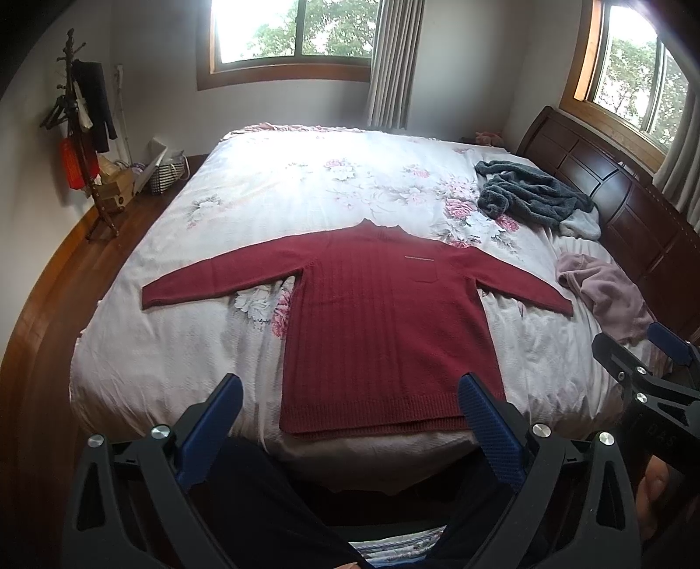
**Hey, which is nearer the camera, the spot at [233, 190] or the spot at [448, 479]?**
spot at [448, 479]

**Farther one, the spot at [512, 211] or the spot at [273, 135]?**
spot at [273, 135]

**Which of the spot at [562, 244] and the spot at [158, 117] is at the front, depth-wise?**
spot at [562, 244]

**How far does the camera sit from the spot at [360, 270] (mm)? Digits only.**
666

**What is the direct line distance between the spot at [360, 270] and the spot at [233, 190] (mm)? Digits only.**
623

